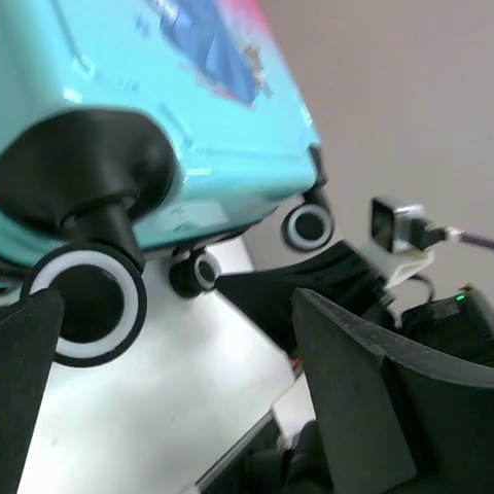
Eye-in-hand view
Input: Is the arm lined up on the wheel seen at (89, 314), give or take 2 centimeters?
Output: No
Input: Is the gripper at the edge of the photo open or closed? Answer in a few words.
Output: It is open.
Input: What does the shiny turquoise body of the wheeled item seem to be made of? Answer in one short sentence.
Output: It seems to be made of hard, glossy plastic.
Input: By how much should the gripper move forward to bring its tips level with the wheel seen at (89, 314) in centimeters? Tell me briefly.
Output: Close to 0.6 centimeters.
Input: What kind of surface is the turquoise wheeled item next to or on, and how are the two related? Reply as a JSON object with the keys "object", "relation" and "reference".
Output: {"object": "turquoise wheeled item", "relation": "on", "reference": "white surface"}
